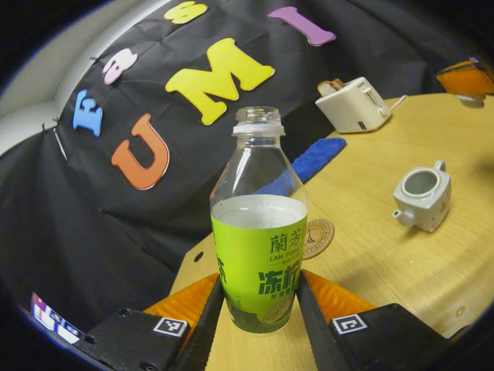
**Question:** Would the bottle go between two walls 3 cm apart? (yes/no)
**Answer:** no

**Question:** How far is the bottle from where the picture was taken in centimetres?
**Answer:** Maybe 9.6 cm.

